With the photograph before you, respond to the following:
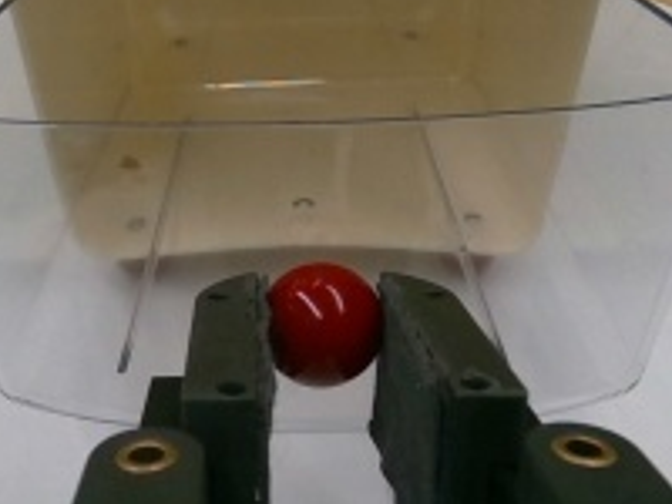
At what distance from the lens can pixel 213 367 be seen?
3.04 inches

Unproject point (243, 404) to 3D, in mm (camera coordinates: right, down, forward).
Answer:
(-9, 15, 71)

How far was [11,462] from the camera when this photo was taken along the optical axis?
16.5 centimetres

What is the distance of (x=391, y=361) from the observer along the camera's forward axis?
0.315 feet

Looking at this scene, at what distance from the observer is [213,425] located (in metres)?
0.07

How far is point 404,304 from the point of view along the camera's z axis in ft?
0.31

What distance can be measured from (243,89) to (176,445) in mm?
254

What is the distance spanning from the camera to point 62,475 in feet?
0.53

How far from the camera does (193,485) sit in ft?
0.20

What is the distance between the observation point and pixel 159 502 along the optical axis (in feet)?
0.20

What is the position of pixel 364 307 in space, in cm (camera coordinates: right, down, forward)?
(0.4, 0.8, 10.1)

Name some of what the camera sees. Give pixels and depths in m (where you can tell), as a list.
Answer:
- red knob [320, 327]: 0.098 m
- clear plastic drawer [626, 199]
